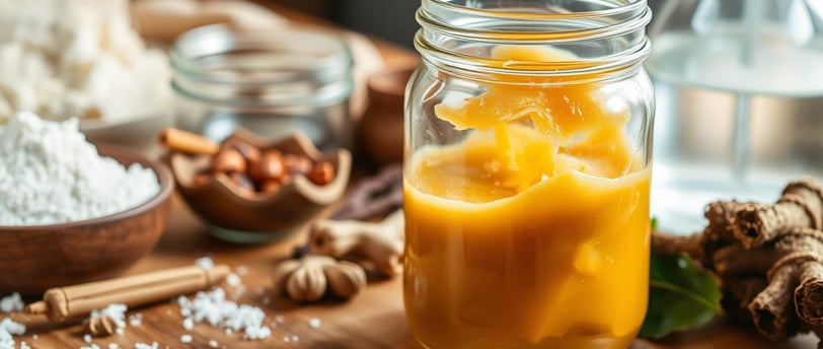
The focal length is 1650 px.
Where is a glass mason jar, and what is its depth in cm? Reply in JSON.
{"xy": [265, 83], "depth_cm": 77.5}
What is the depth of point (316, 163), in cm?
76.4
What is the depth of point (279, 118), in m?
0.795
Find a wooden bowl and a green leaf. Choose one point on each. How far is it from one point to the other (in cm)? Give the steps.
Wooden bowl: pixel (266, 205), depth ≈ 71.4 cm
Green leaf: pixel (678, 296), depth ≈ 65.5 cm
Offset in the image plane ≈ 17.3 cm
Depth offset = 71.4 - 65.5 = 5.9 cm
Straight-line distance = √(offset in the image plane² + depth offset²) = √(17.3² + 5.9²) = 18.3 cm
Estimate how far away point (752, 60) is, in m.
0.727
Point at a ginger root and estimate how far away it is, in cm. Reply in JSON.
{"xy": [362, 241], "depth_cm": 70.2}
